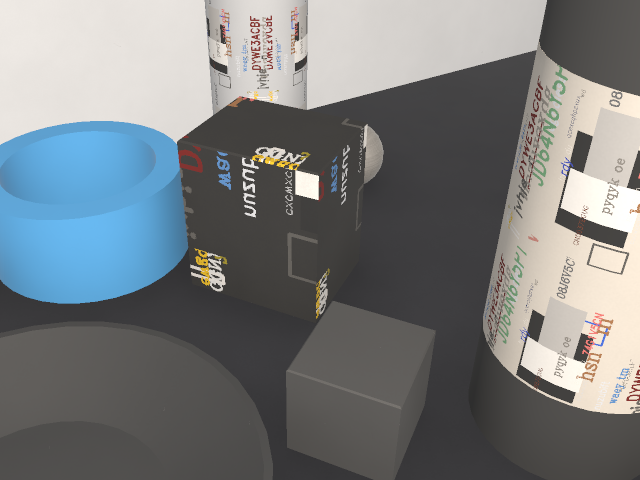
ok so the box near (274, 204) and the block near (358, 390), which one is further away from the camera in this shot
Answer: Farther: the box
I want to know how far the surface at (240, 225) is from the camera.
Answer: Close to 0.314 m.
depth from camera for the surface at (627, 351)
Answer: Close to 0.218 m.
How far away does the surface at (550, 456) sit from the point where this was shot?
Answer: About 0.252 m from the camera.
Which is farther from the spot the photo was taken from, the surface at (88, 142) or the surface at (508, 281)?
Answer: The more distant is the surface at (88, 142).
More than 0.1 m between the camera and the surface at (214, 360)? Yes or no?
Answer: yes
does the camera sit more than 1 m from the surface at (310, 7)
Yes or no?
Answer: no
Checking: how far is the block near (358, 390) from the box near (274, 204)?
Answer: I'd say 0.097 m.
